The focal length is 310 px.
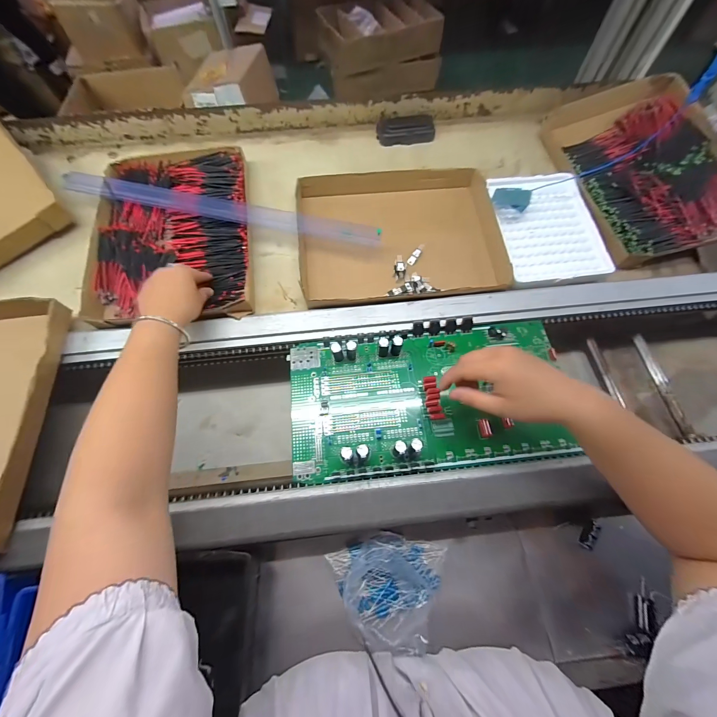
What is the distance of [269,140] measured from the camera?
0.596 m

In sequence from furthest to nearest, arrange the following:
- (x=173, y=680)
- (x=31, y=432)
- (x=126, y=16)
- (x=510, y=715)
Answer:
(x=126, y=16), (x=31, y=432), (x=510, y=715), (x=173, y=680)

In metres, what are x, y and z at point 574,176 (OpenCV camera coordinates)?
(0.359, -0.303, 0.517)

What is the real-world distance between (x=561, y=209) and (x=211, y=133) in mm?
651

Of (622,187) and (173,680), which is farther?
(622,187)

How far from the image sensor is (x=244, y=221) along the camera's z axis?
1.609 feet

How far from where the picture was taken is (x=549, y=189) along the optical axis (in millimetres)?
530

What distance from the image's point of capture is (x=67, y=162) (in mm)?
574

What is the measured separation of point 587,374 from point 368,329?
0.378 m

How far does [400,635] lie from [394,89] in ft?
8.962

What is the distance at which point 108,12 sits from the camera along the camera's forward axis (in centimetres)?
139.1

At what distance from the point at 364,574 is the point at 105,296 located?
51.7cm

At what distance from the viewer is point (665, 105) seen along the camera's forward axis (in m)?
0.535

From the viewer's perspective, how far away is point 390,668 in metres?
0.248

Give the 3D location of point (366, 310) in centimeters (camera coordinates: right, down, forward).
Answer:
(1.2, -7.1, 45.4)

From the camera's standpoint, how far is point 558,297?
47.8 cm

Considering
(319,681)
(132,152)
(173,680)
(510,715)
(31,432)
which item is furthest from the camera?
(132,152)

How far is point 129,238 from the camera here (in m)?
0.485

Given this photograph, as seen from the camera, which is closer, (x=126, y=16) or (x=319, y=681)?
(x=319, y=681)

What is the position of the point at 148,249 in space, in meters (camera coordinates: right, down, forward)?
(-0.326, -0.169, 0.482)

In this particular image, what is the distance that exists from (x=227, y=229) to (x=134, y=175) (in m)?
0.198

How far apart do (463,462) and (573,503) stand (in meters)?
0.142

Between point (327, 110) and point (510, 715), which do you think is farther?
point (327, 110)
